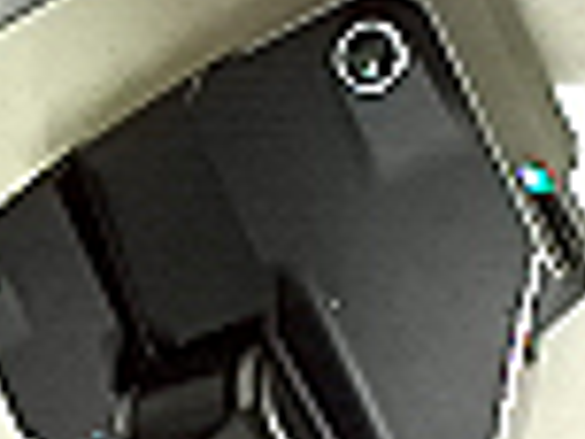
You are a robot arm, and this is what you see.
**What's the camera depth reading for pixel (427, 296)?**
58.4 cm.

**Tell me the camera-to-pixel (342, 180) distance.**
59.3 cm.

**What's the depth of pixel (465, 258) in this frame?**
56.7 cm.

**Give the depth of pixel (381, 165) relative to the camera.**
57.8 cm.

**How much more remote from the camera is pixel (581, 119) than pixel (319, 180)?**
18.8 cm.

